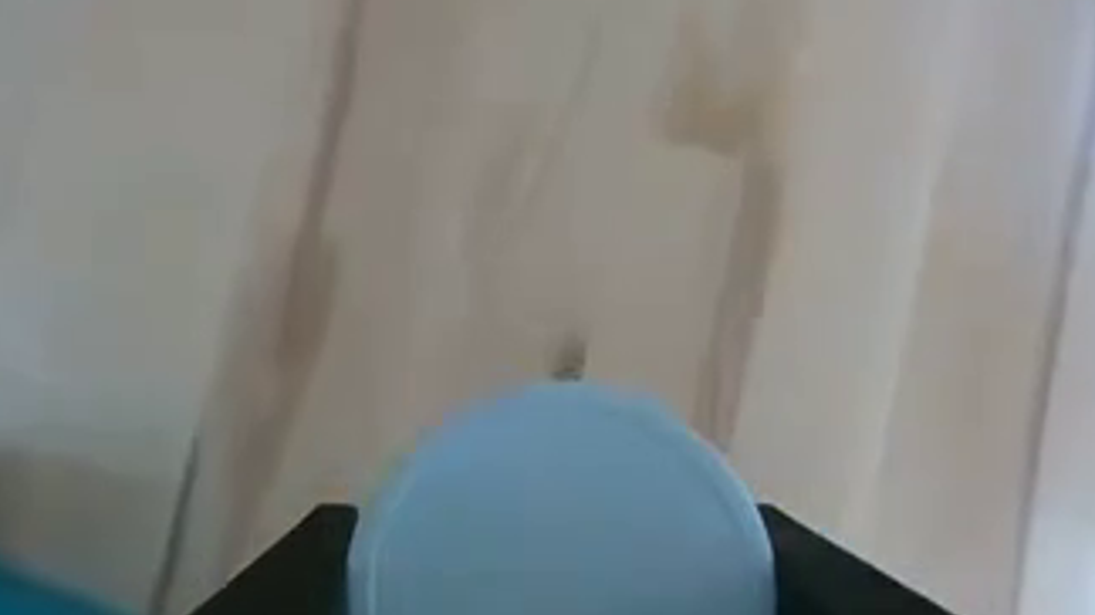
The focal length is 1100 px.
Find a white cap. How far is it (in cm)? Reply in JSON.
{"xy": [562, 586], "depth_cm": 8.8}
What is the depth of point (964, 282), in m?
0.307
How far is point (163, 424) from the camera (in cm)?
25.0
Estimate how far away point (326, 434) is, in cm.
26.0
